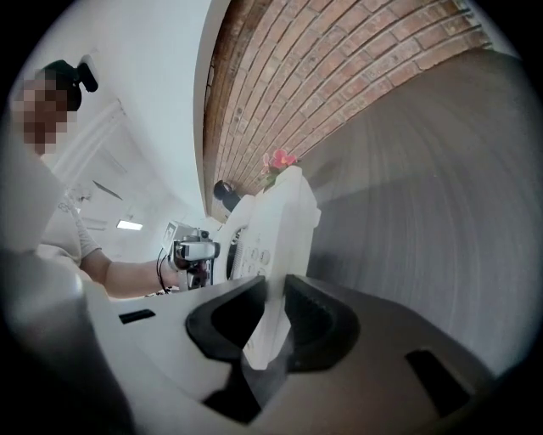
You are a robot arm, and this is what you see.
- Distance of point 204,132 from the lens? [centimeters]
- About 84.5cm.
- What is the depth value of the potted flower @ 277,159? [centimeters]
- Somewhere near 29.7cm.
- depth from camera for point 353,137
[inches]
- Estimated at 12.4in.
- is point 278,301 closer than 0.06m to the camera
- no
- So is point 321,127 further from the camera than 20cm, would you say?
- yes
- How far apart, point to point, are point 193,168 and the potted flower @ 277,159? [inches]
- Somewhere around 50.4in.
